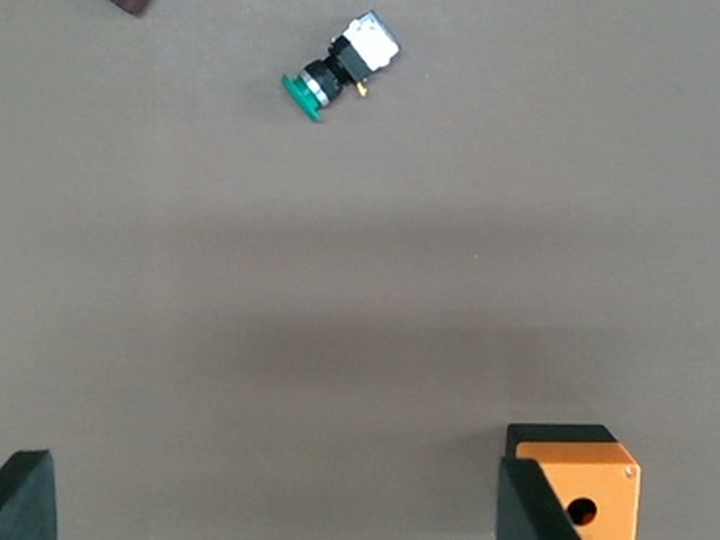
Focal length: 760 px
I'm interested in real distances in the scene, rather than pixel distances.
Work out how far the point at (617, 521) is from the point at (108, 303). Roughly is fine. Answer: Just about 39 cm.
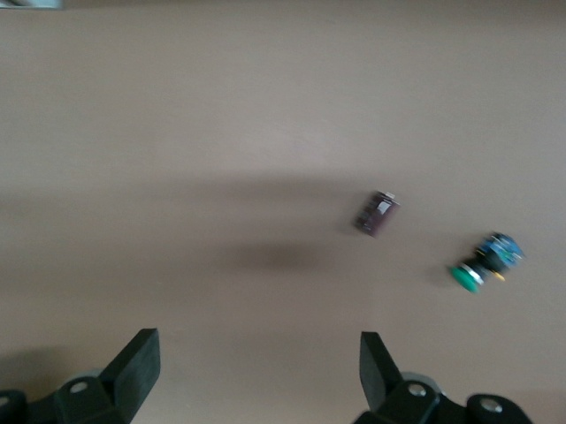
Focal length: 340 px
Work out how far the point at (518, 315) is from the point at (74, 23). Roughly is fine. Answer: Just about 67 cm.
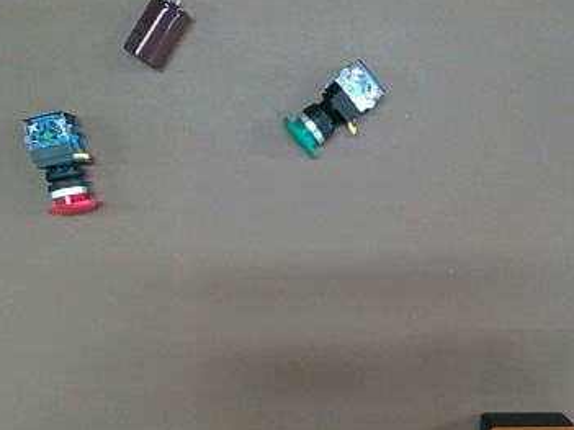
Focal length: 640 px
Work out how far the point at (190, 105) is from the point at (515, 259). Roughly is fine. Answer: Just about 30 cm.
